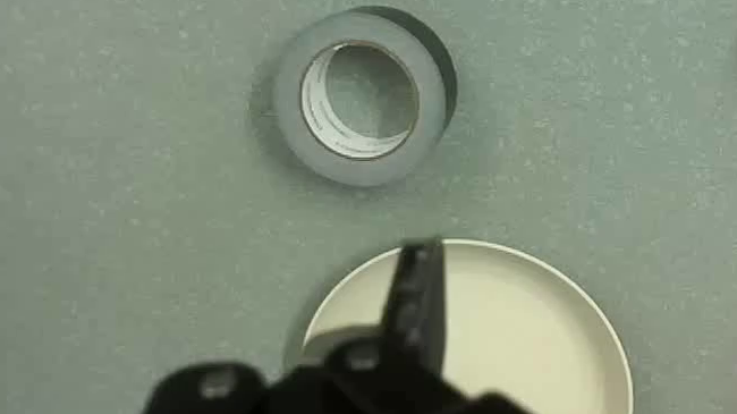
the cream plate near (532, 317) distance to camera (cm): 62.2
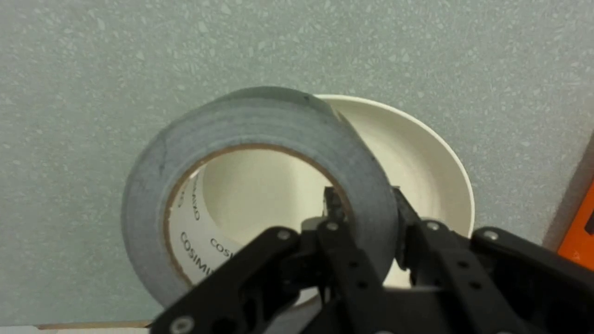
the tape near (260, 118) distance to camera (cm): 12.8
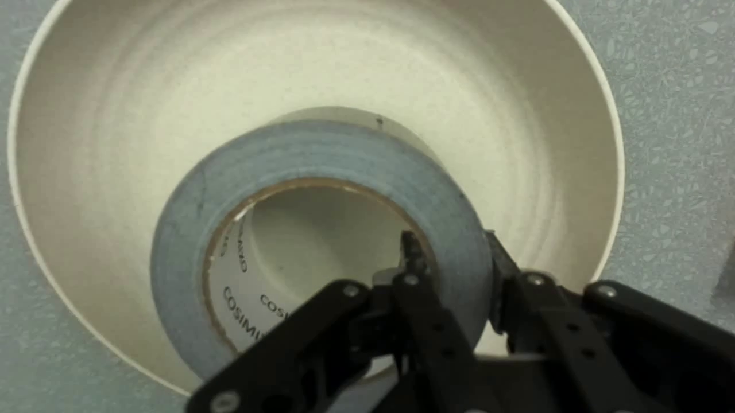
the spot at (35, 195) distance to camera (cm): 16.9
